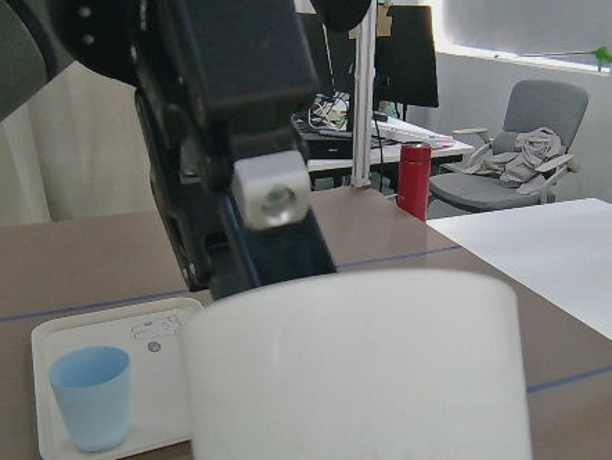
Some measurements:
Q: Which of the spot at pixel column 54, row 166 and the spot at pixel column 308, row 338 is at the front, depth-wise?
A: the spot at pixel column 308, row 338
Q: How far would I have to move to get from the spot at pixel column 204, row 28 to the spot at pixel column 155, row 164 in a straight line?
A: 94 mm
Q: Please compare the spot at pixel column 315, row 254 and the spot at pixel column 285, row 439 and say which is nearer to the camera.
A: the spot at pixel column 285, row 439
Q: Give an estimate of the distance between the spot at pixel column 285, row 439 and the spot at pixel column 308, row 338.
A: 20 mm
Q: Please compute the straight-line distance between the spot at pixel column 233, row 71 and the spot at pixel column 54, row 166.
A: 1748 mm
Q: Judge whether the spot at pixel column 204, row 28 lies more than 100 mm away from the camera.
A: yes
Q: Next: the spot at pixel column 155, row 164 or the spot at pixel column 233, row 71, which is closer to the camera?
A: the spot at pixel column 233, row 71
